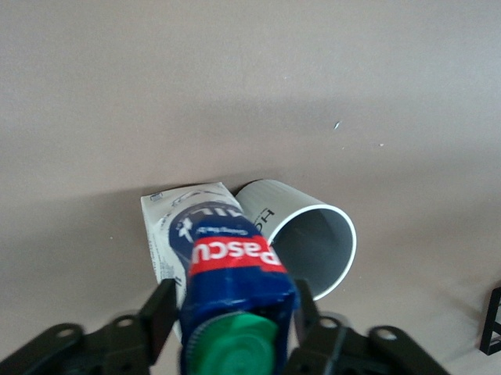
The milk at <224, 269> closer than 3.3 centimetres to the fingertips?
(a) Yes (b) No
(b)
